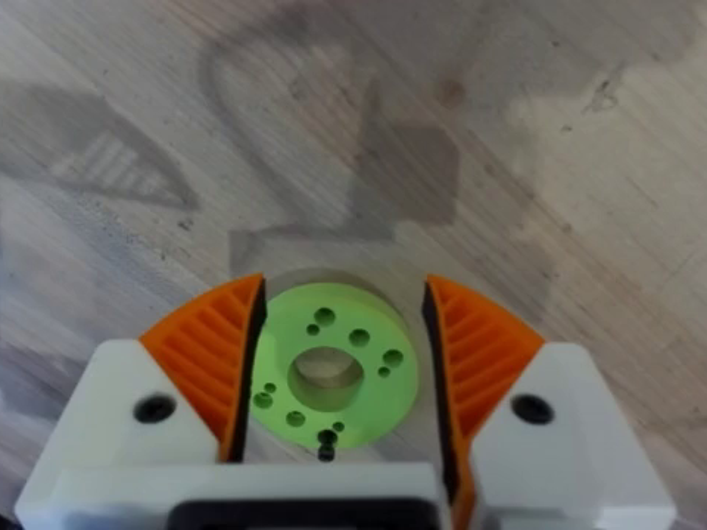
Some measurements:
Question: For this image, determine the depth of the small dark screw at (327,436).
Answer: approximately 27.7 centimetres

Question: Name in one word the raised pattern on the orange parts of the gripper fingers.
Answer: Ridges

Question: I want to know how far the point at (343,214) is from the camera.
Answer: approximately 24.8 centimetres

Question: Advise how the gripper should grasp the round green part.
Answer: Close evenly on its outer edges

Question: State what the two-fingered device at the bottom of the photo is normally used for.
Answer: Gripping and picking up objects

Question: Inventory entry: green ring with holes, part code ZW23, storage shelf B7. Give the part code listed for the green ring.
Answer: The part code for the green ring is ZW23.

Question: How far back from the point at (669,187) is the lime-green disc at (329,365) along the optical axis?
Answer: approximately 3.9 centimetres

